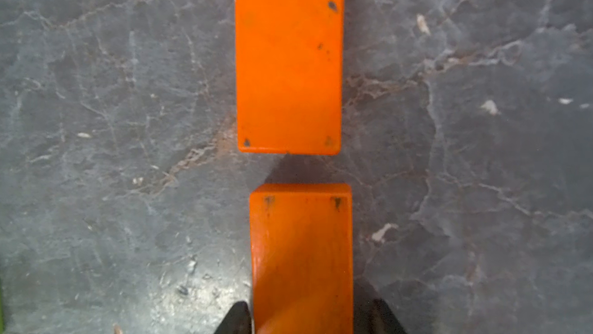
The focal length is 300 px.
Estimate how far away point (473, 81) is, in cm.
9.3
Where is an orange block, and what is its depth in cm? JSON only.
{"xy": [298, 215], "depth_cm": 8.3}
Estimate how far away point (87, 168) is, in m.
0.111
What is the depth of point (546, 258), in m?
0.094
